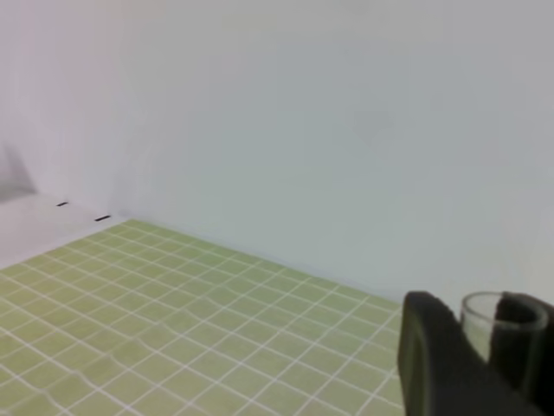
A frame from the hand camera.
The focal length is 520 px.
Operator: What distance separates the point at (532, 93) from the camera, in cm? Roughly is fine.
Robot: About 53 centimeters.
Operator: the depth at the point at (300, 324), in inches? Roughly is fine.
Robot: About 26 inches.
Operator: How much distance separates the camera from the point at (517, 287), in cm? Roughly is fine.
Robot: About 60 centimeters.
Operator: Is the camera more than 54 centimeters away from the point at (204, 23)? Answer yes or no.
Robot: Yes.
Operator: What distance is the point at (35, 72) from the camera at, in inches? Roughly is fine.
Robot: About 43 inches.
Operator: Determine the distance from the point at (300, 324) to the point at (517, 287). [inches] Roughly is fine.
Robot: About 10 inches.
